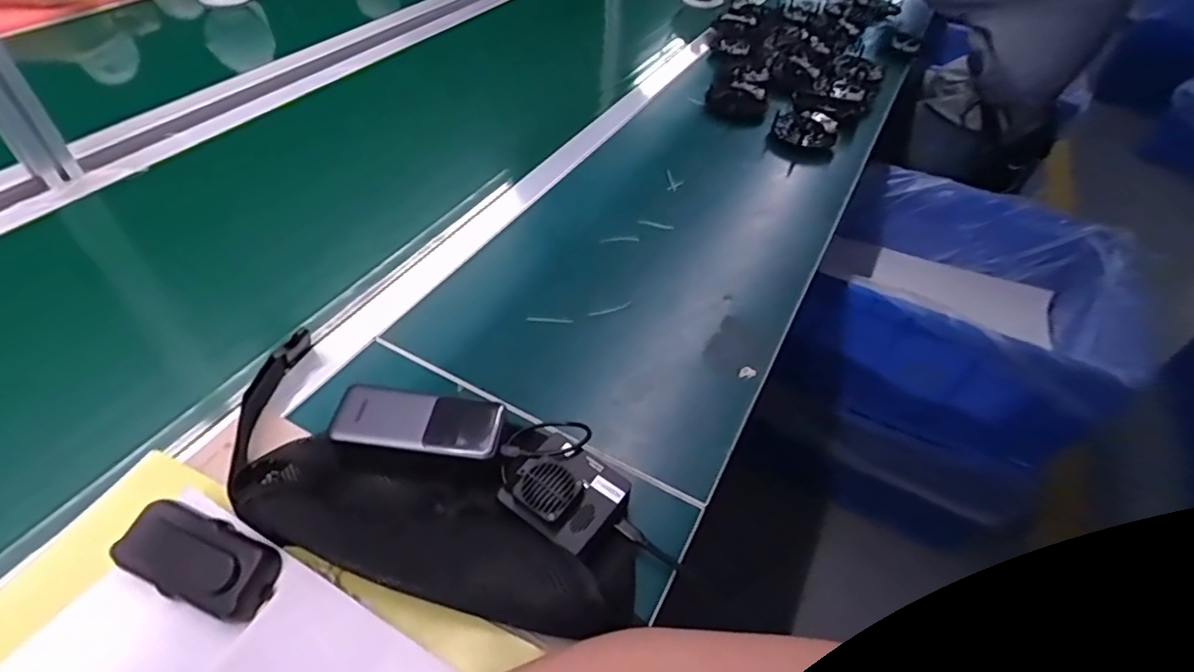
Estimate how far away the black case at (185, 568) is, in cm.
40.4
